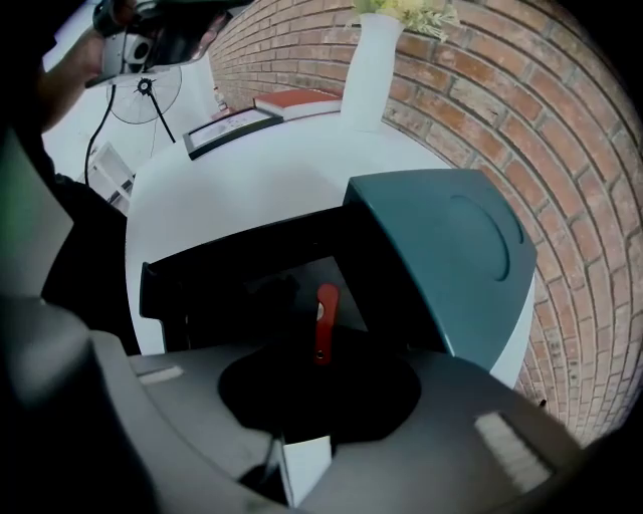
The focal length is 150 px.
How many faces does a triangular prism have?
Five.
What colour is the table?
White.
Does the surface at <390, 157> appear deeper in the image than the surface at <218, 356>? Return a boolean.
true
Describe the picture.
A wrist or gripper camera looks over a white table by a brick wall, with a red-handled object in front of a dark open container with a teal side, and a white vase of flowers and flat items behind.
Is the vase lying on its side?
No, it's upright.
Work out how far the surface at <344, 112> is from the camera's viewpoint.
26.3 centimetres
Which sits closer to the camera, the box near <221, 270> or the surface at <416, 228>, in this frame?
the surface at <416, 228>
